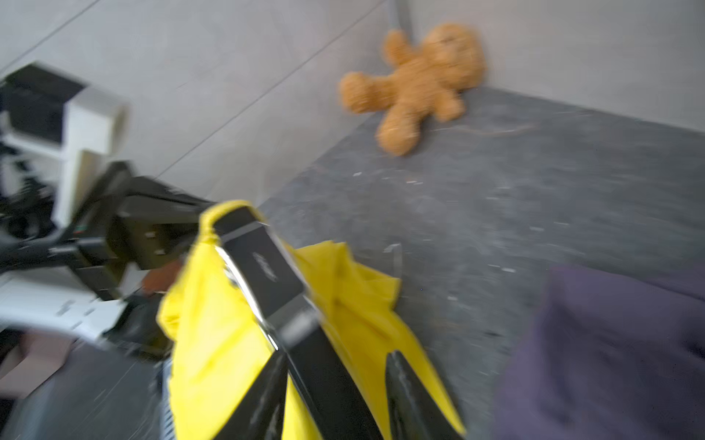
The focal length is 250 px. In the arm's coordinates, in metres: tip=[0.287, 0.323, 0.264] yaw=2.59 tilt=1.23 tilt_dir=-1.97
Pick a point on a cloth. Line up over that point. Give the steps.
Cloth: pixel (606, 371)
Going straight down, the gripper lands at: (430, 425)
Gap right in the picture ~ 0.166 m
Gap up in the picture ~ 0.030 m
Picture right, in the arm's axes = (cos(yaw), sin(yaw)) = (cos(2.59), sin(2.59)) = (-0.852, 0.524)
Picture up, in the arm's axes = (-sin(yaw), cos(yaw)) = (-0.524, -0.852)
Move = gap right * picture right + gap up * picture up = 0.166 * (-0.852, 0.524) + 0.030 * (-0.524, -0.852) = (-0.157, 0.061) m
New position = tip + move = (0.287, 0.323) + (-0.157, 0.061) = (0.130, 0.384) m
Distance to move = sqrt((-0.157)**2 + 0.061**2) = 0.168 m
Already lined up (within 0.02 m)? 0.168 >= 0.02, so no
